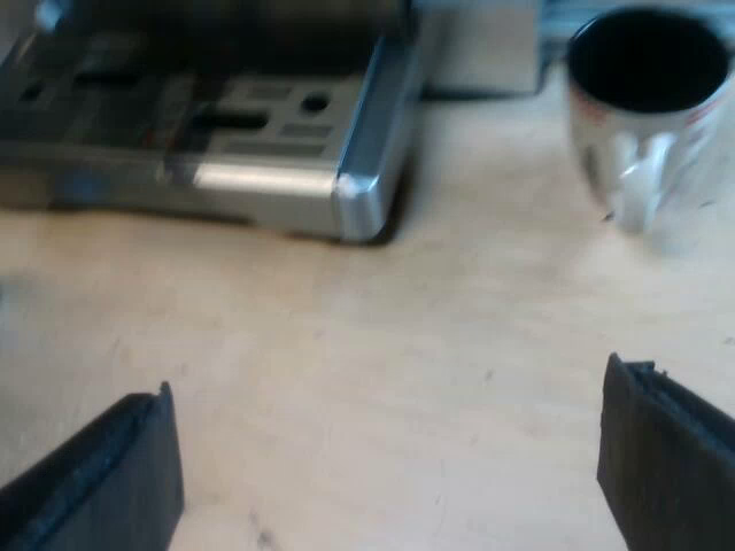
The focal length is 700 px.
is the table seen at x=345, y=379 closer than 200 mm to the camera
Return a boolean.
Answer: false
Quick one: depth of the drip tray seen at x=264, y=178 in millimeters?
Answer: approx. 426 mm
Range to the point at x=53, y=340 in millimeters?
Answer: approx. 462 mm
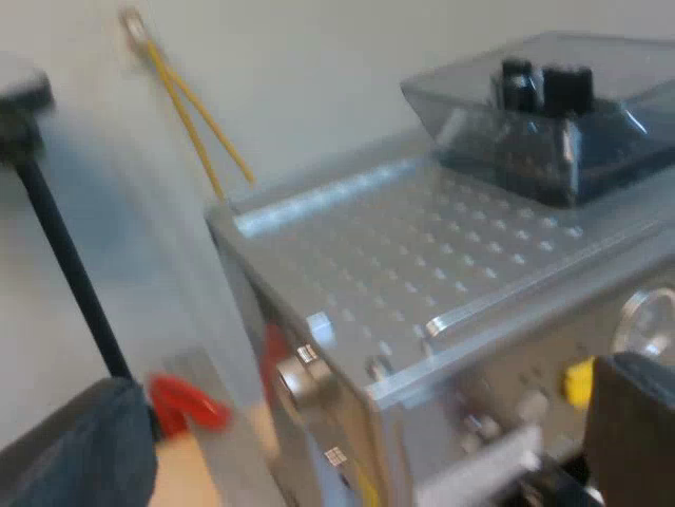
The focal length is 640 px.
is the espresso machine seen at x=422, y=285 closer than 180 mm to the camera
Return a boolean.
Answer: false
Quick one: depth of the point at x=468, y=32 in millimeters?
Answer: approx. 1130 mm
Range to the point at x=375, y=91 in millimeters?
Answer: approx. 1112 mm
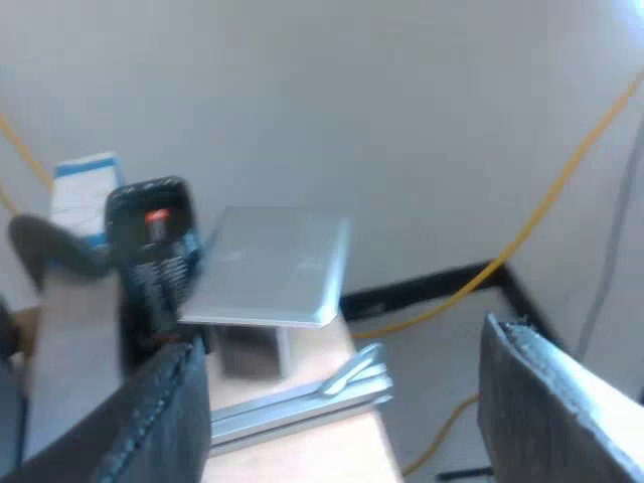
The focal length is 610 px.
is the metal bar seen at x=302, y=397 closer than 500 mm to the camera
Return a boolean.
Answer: false
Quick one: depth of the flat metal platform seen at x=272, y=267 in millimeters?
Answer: approx. 609 mm
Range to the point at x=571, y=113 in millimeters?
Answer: approx. 1261 mm
